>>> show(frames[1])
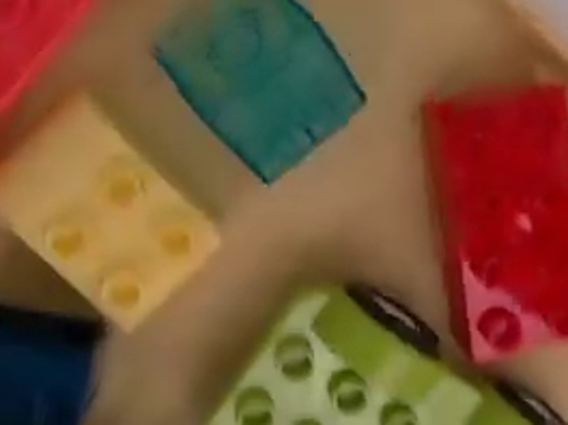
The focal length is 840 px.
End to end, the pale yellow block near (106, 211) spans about 4.5 cm.
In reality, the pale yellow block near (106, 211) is 3.2 cm wide.
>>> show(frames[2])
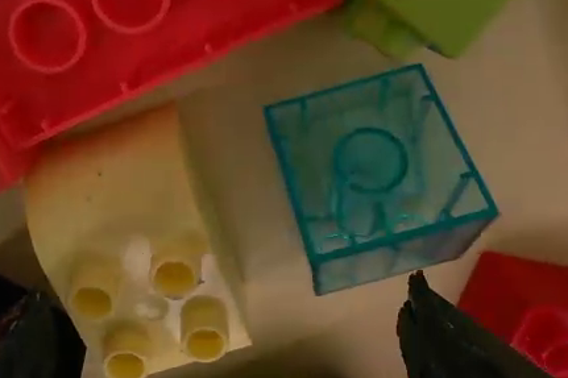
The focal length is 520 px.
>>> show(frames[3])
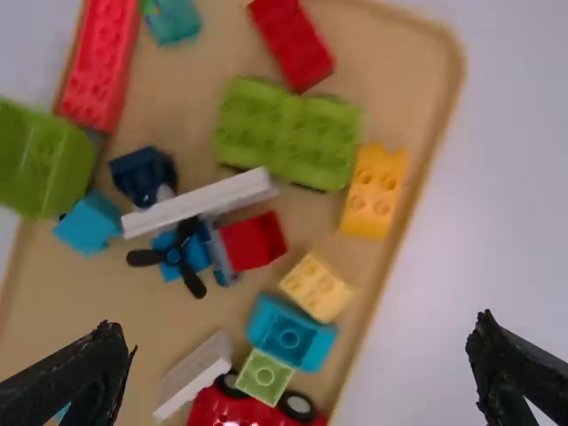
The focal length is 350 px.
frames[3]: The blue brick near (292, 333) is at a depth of 24.2 cm.
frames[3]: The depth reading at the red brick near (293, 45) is 22.9 cm.
